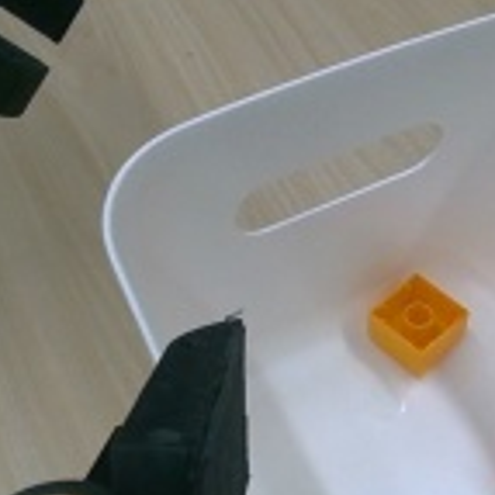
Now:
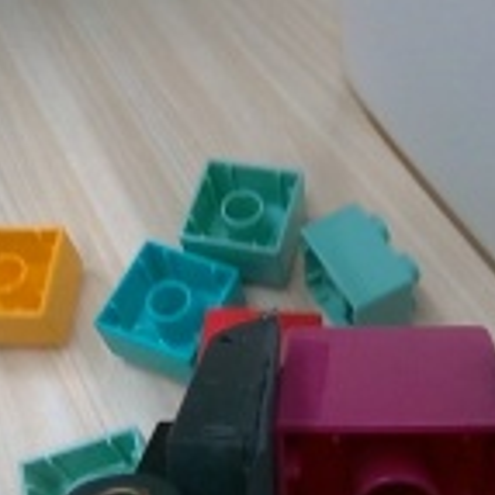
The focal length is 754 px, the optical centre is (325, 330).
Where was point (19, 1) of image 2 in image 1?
out of view
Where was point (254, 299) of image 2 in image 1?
out of view
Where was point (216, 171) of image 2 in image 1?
out of view
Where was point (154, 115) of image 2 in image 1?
[19, 434]
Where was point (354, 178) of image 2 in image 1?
out of view
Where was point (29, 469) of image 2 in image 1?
out of view
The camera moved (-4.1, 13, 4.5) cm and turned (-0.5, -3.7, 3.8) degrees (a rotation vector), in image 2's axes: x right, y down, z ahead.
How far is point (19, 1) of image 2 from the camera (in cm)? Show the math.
Same point in image 1: out of view, so can't triangulate
Estimated depth: about 31.7 cm
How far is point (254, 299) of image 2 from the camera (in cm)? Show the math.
Same point in image 1: out of view, so can't triangulate
Estimated depth: about 23.9 cm
